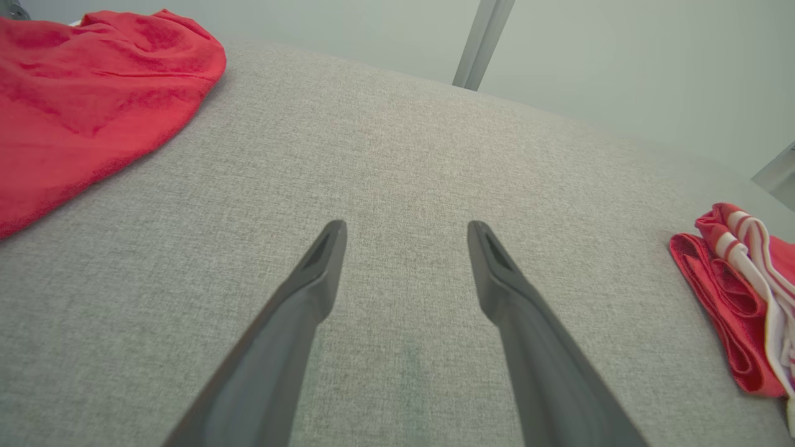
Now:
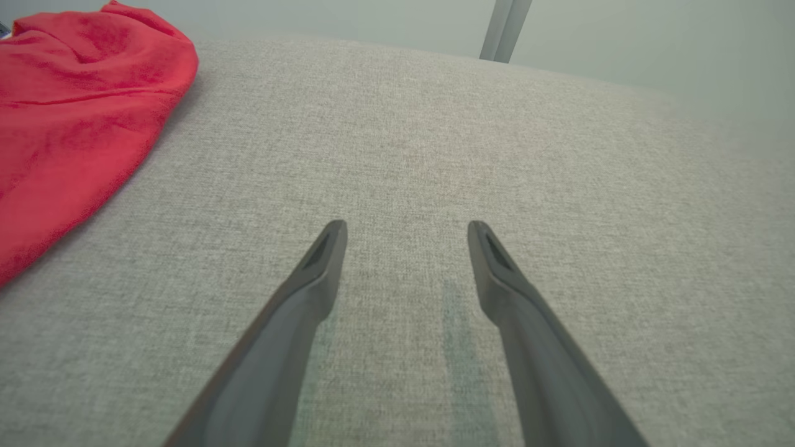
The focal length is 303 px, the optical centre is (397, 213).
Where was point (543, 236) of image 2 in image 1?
[452, 194]
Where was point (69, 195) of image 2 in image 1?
[143, 134]
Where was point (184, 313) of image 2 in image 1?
[219, 207]
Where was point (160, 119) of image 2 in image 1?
[201, 96]
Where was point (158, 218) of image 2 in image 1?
[201, 156]
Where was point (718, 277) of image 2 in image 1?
[568, 231]
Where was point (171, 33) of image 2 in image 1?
[208, 38]
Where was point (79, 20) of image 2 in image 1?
[137, 20]
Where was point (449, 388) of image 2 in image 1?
[376, 260]
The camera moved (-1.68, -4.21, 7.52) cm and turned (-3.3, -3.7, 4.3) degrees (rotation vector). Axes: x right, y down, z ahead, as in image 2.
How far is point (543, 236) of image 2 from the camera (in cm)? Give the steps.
Same point in image 1: (452, 194)
Lens distortion: small
With the camera's turn undone = (452, 194) rotated by (3.3, 3.7, -4.3) degrees = (471, 171)
Parallax in x = 471 - 543 = -72 px
Pixels from centre = 471 - 397 = 74 px
Depth = (focal length * move right - pixels from centre * move ahead) / parallax = (303 * (-1.68) - 74 * 7.52) / (-72) = (-509.04 - 556.48) / (-72) = -1065.52 / (-72) = 14.8 cm
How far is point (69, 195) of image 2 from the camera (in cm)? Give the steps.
Same point in image 1: (143, 134)
Lens distortion: too large to triangulate
Estimated depth ~ 11.9 cm
